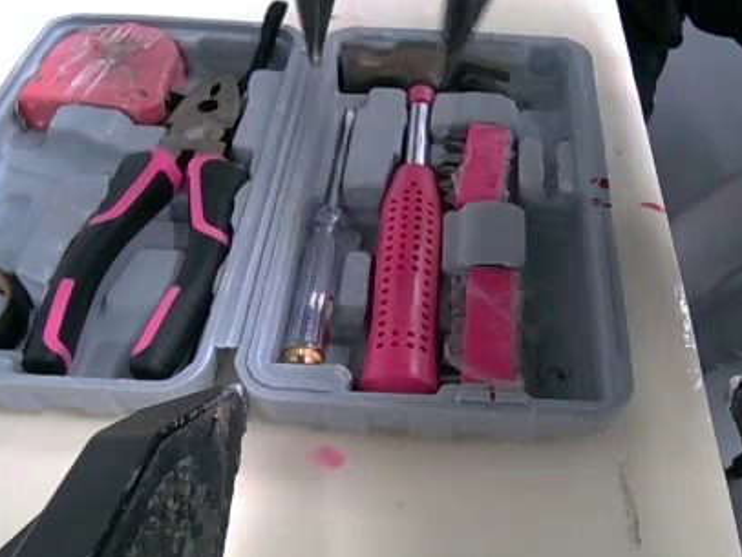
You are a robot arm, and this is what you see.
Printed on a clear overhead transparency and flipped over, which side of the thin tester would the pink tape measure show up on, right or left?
right

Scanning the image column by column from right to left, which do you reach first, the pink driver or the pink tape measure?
the pink driver

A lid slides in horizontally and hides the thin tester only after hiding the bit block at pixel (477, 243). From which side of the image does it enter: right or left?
right

